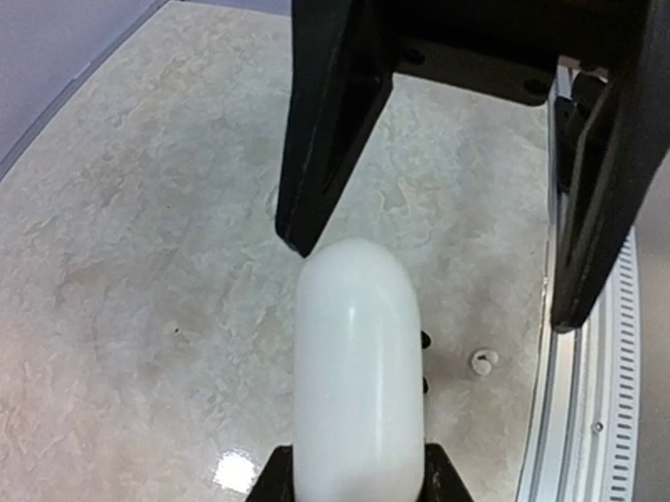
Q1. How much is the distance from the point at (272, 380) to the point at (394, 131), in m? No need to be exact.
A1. ~0.36 m

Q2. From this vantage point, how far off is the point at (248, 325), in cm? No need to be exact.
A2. ~46 cm

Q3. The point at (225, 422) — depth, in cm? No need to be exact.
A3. ~40 cm

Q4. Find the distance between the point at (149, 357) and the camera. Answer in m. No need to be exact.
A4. ~0.43 m

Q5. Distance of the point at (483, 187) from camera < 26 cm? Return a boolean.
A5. false

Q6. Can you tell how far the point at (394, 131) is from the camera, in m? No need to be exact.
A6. ~0.60 m

